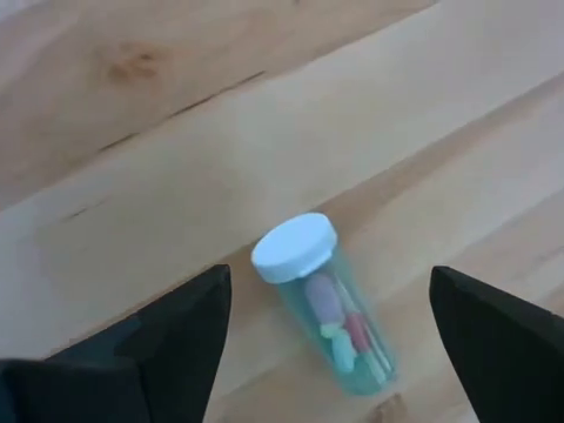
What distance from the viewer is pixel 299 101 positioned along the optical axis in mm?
121

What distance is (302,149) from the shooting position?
125mm

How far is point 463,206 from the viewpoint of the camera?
0.476ft

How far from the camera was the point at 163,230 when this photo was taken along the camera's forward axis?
0.392 feet

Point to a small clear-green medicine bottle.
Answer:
(341,335)

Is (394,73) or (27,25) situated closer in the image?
(27,25)

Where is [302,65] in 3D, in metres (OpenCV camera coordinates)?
(0.007, -0.046, 0.119)

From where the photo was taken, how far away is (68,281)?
0.116 metres

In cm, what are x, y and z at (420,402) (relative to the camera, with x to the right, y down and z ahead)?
(6.0, 8.3, 16.1)

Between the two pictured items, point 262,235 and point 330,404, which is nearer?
point 262,235

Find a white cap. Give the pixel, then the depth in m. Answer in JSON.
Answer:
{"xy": [293, 246], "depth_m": 0.113}

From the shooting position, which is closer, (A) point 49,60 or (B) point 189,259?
(A) point 49,60

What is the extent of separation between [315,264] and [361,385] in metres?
0.064

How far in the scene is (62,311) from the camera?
4.61 inches

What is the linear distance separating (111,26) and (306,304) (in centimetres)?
10.2

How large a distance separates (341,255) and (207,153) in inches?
2.31

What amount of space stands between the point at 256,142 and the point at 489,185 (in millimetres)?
94

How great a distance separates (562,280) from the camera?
16.7cm

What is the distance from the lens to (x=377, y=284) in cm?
14.3
